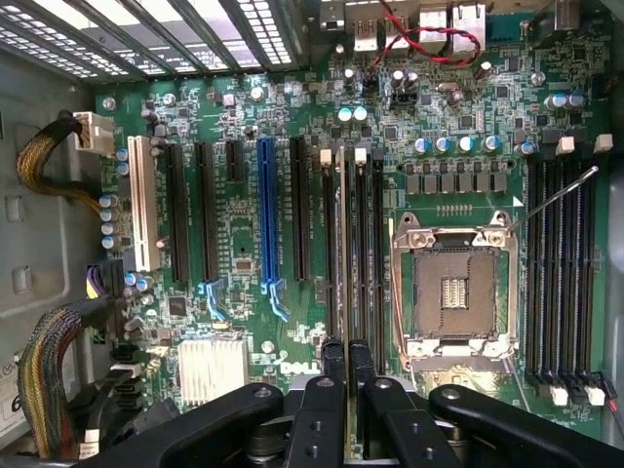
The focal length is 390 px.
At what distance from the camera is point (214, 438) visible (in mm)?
86

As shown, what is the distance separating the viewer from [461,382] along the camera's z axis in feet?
0.805

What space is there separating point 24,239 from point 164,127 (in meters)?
0.104

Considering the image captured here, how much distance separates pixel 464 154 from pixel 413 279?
0.083 metres

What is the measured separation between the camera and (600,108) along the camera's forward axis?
0.225m

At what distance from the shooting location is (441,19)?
0.663 ft

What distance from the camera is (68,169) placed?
9.50 inches

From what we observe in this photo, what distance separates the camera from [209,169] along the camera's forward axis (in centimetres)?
24.4

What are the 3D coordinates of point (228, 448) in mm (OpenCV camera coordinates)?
(-20, 51, 92)

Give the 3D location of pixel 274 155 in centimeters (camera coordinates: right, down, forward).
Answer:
(-2.3, -5.2, 24.3)

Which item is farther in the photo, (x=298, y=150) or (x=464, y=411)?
(x=298, y=150)

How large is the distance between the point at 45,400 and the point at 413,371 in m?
0.202

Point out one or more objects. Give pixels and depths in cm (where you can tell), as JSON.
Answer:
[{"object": "empty processor socket", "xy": [452, 292], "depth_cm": 24.0}, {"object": "ram", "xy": [340, 245]}]

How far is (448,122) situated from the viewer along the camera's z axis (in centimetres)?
23.3

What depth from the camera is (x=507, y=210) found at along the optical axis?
234 mm

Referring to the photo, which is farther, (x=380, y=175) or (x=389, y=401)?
(x=380, y=175)

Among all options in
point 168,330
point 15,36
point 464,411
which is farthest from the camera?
point 168,330

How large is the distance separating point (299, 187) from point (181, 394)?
15.9 cm
